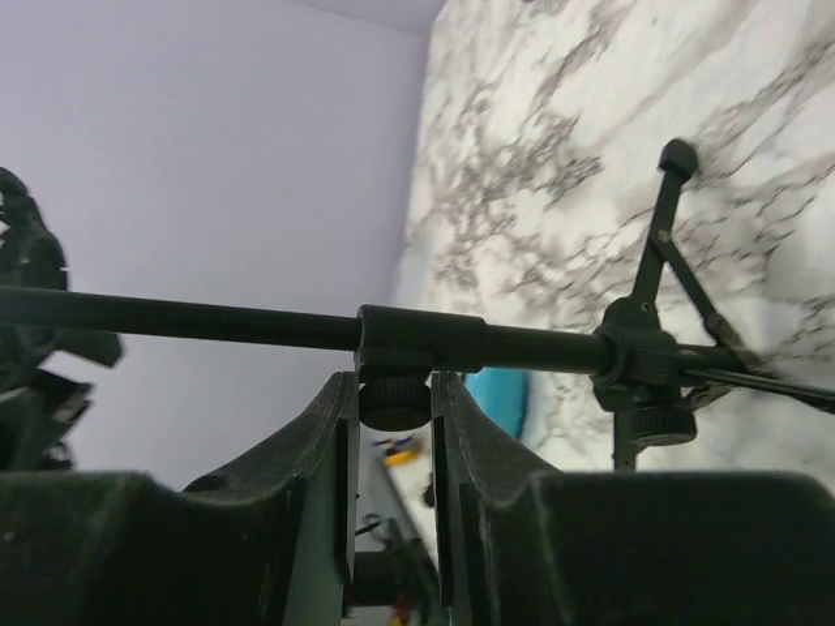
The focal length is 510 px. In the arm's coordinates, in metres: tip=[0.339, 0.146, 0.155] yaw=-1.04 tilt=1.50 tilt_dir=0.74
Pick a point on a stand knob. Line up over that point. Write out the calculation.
Stand knob: pixel (656, 427)
Spot straight below the gripper: (406, 384)
Offset right in the picture ≈ 0.002 m
Offset up in the picture ≈ -0.006 m
Picture right, in the arm's axes = (cos(yaw), sin(yaw)) = (cos(-1.04), sin(-1.04)) = (0.506, -0.862)
Picture up, in the arm's axes = (-sin(yaw), cos(yaw)) = (0.862, 0.506)
Move = offset right * picture right + offset up * picture up = 0.002 * (0.506, -0.862) + (-0.006) * (0.862, 0.506) = (-0.004, -0.005) m
New position = tip + move = (0.339, 0.146) + (-0.004, -0.005) = (0.335, 0.141) m
Distance to move = sqrt((-0.004)^2 + (-0.005)^2) = 0.006 m
Lined up to begin with (within 0.02 m)? 0.006 < 0.02, so yes
